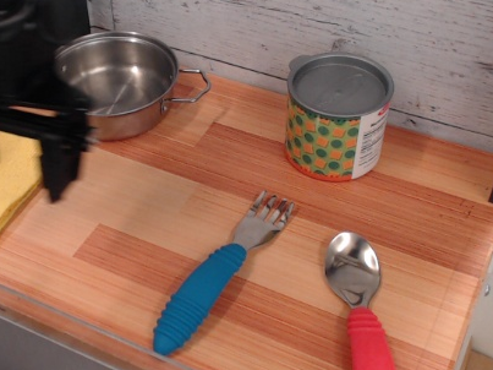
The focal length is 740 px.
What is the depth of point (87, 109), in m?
0.38
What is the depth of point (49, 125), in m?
0.39
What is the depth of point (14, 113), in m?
0.40
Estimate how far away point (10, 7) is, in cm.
35.4
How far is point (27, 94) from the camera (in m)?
0.39
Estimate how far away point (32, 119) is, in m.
0.40
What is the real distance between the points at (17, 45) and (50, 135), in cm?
4.8
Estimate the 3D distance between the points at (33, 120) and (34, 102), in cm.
2.0
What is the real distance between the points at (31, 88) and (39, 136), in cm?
2.6
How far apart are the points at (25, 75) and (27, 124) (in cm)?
2.8
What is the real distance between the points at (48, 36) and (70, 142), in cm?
5.8
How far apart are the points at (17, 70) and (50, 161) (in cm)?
5.1
